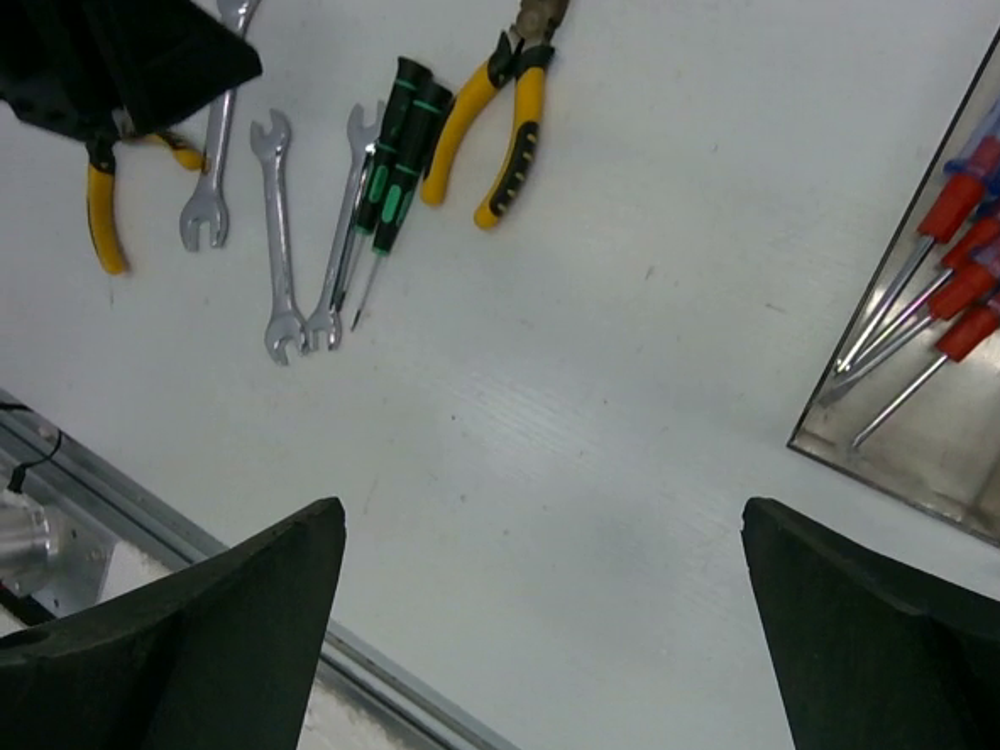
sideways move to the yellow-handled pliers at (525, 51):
Left: 0.8 cm.
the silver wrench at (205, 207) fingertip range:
39.7 cm.
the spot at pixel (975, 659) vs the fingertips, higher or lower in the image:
Lower.
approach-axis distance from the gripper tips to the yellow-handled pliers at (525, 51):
27.9 cm.
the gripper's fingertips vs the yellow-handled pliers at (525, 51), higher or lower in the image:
Lower.
